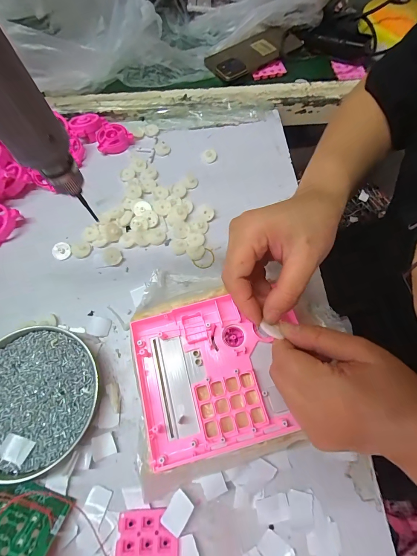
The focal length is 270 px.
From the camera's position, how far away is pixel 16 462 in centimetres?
25.3

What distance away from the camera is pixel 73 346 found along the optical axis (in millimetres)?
294

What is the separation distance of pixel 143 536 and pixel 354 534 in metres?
0.181

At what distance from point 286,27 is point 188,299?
56.5 centimetres

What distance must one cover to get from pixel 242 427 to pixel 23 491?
205 millimetres

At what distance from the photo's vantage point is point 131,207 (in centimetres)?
37.8

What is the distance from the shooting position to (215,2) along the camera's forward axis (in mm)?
552

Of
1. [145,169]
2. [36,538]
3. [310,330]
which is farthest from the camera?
[145,169]

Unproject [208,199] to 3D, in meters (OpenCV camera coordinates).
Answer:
(0.000, -0.110, 0.385)

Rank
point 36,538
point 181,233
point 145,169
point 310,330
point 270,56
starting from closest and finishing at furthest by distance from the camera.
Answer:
point 310,330, point 36,538, point 181,233, point 145,169, point 270,56

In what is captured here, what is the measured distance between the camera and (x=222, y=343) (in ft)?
0.913

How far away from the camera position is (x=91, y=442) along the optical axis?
0.875 ft

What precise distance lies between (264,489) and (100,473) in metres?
0.155

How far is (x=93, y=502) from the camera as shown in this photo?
25.0cm

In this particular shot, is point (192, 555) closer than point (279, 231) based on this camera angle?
No

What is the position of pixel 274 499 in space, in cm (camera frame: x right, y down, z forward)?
(6.0, 20.2, 24.9)

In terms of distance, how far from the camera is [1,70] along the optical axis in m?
0.127

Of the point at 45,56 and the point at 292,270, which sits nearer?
the point at 292,270

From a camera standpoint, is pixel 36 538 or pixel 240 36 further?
pixel 240 36

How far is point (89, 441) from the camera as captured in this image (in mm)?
267

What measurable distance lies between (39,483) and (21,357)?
0.396ft

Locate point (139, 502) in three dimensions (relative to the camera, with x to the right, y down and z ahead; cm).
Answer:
(-6.2, 20.0, 24.5)

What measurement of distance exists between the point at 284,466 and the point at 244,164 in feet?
1.253
